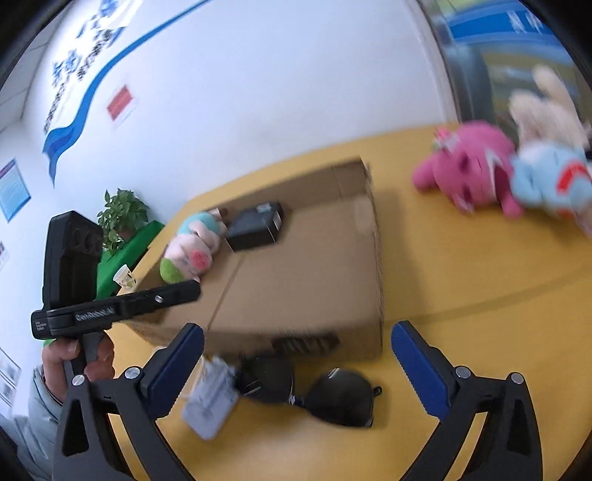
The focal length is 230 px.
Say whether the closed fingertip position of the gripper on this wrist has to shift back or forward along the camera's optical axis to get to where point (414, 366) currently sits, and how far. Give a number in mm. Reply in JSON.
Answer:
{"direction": "back", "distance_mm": 50}

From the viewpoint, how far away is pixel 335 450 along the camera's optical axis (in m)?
0.154

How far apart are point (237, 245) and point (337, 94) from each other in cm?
69.5

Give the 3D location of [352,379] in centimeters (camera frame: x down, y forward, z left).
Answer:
(10.9, 17.7, -4.9)

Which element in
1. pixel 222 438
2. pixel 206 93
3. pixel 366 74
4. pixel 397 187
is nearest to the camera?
pixel 222 438

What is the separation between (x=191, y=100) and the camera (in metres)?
0.759

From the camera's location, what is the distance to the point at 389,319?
9.43 inches

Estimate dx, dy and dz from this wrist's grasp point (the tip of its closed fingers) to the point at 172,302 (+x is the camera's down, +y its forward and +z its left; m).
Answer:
(0.003, 0.045, 0.109)

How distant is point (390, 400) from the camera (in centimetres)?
17.3

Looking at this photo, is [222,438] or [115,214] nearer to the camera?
[222,438]

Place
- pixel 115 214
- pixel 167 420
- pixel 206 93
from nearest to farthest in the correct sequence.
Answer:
pixel 167 420 → pixel 206 93 → pixel 115 214

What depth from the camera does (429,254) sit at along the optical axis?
27.8 centimetres

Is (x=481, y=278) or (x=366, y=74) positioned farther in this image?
(x=366, y=74)

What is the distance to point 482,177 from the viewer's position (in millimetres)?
237

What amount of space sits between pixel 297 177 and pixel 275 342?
35.6cm

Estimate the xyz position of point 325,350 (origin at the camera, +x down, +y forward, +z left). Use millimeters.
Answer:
(84, 189, -25)

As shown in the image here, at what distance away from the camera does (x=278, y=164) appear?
2.985 ft

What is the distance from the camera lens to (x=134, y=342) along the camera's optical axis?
396 mm

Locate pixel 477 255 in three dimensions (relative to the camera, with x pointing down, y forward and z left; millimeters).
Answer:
(-1, 238, -245)

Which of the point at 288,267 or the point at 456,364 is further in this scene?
the point at 288,267

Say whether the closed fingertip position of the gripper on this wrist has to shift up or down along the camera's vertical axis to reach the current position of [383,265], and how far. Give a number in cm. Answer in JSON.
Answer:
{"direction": "up", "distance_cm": 2.4}

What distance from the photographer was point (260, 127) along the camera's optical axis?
83.4 centimetres

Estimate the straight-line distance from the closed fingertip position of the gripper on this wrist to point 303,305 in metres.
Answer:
0.173

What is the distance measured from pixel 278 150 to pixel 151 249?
681mm

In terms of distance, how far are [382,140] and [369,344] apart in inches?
29.43

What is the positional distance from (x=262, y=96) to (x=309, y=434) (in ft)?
3.285

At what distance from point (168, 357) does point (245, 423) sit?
199 millimetres
